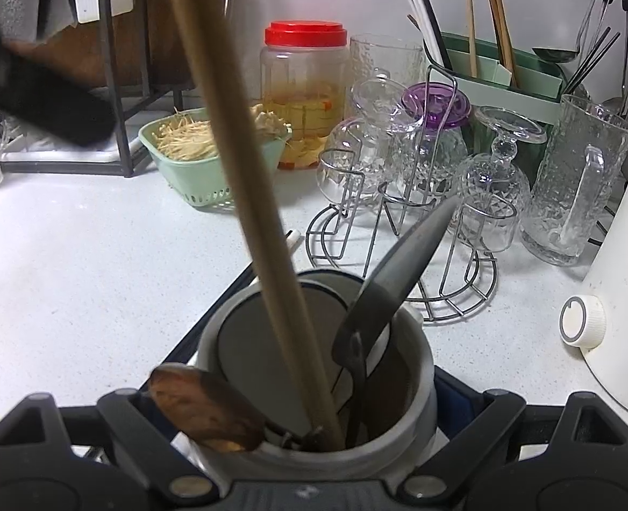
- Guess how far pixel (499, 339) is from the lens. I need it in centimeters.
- Its depth is about 27.3 centimeters.
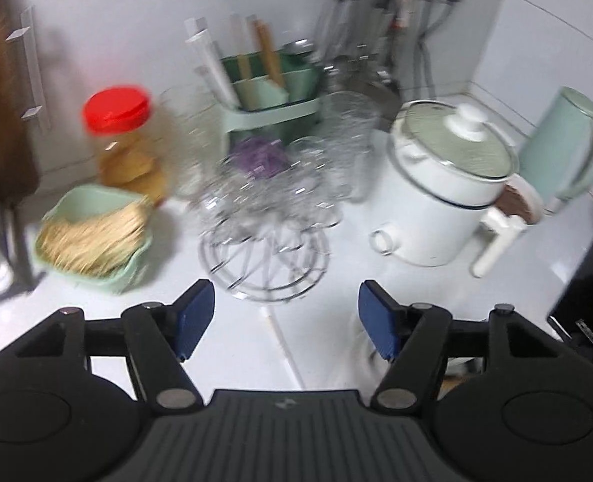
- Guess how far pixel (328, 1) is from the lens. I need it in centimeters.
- Its depth is about 50.7 centimeters.
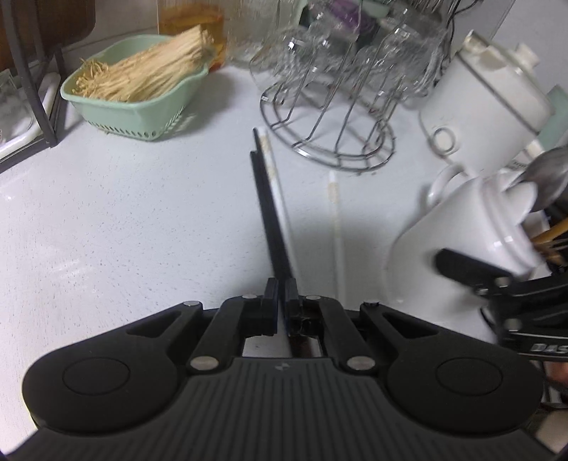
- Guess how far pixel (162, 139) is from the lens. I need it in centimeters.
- Its depth is about 23.3 centimeters.
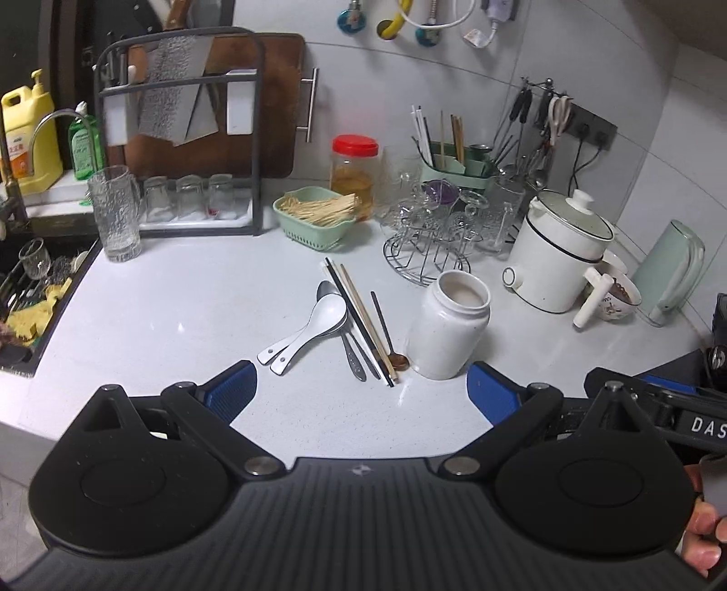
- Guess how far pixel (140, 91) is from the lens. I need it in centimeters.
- Its depth is about 38.4 centimeters.
